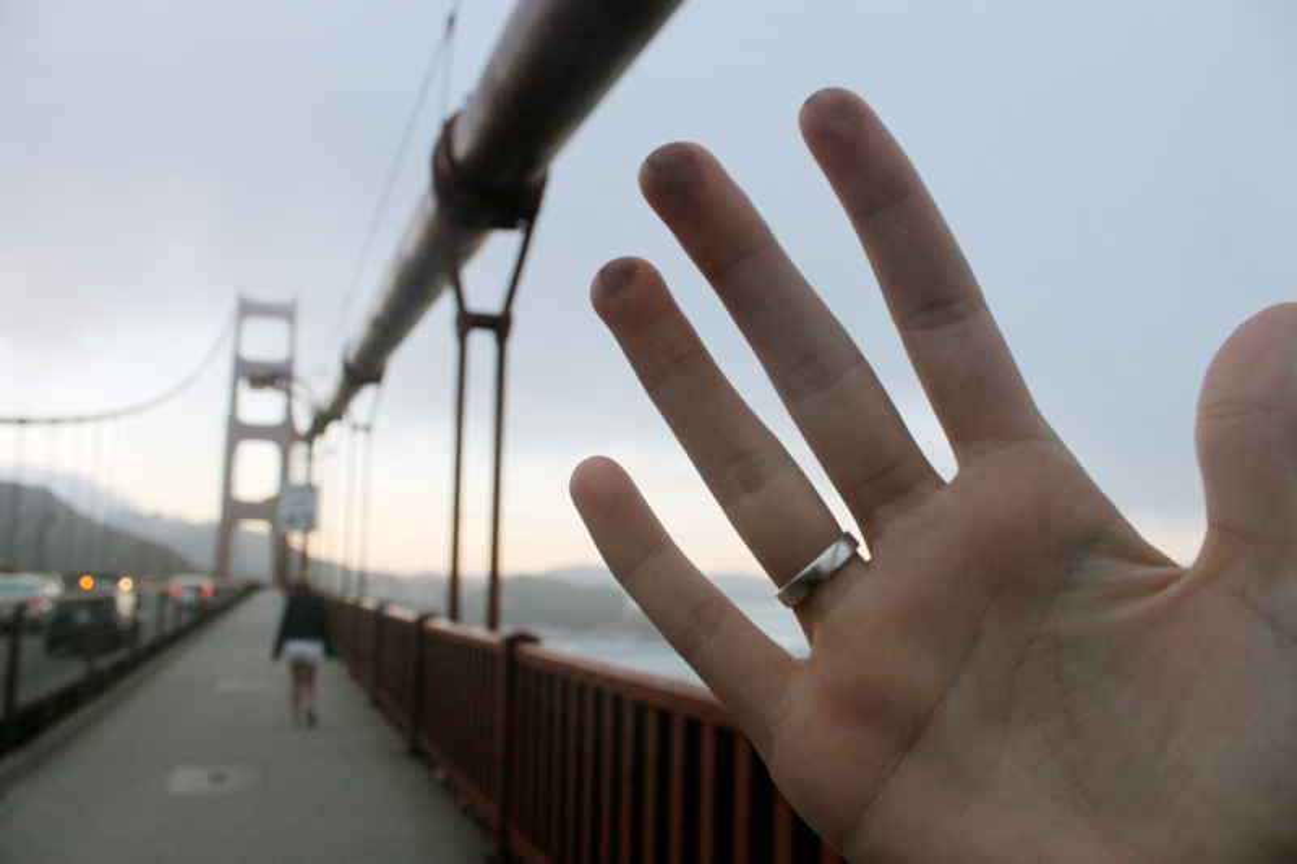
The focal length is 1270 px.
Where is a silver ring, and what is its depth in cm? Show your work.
Position in the image: (819, 569)
Edges: (780, 602), (855, 538)
Size in pixels = sqrt((855 - 780)^2 + (602 - 538)^2) = 99 px
Actual size: about 2.1 cm
Distance = focal length * actual size / size in pixels = 1270 * 2.1 / 99 = 26.9 cm
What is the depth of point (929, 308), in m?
0.264
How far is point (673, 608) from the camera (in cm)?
28.1
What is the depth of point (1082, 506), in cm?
26.0
